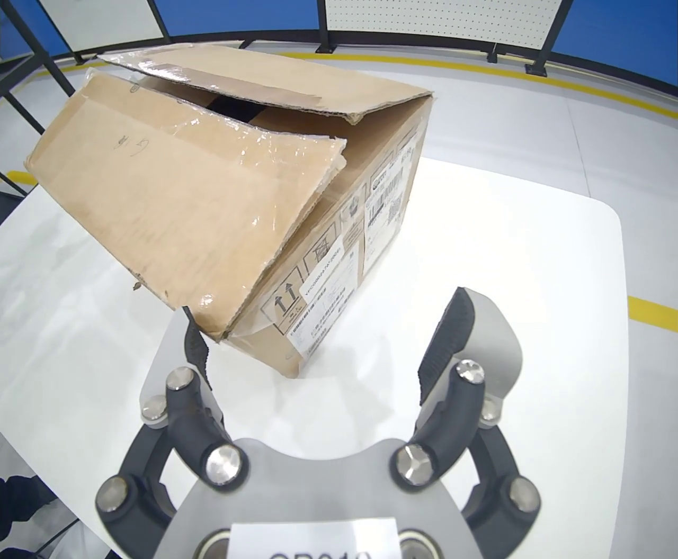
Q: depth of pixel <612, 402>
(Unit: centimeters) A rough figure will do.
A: I'd say 23 centimeters.
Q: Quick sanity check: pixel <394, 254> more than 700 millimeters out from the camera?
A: no
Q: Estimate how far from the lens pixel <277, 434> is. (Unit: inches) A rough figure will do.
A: Approximately 9 inches.
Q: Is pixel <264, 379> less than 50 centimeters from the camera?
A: yes
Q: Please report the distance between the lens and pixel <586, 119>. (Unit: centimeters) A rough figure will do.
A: Roughly 139 centimeters from the viewpoint.
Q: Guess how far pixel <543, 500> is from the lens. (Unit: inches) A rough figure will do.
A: Somewhere near 8 inches.
